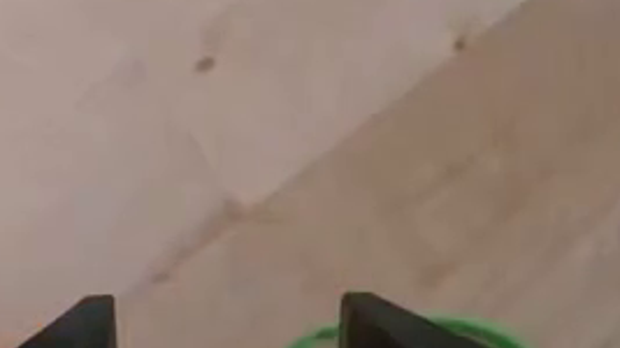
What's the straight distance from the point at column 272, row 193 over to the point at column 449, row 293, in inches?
My estimate is 2.3 inches.

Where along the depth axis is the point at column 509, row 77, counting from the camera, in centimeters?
24.8 centimeters, roughly.

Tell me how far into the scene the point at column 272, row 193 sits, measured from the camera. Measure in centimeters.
The depth is 19.7 centimeters.

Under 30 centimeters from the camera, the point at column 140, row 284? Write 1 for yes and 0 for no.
1

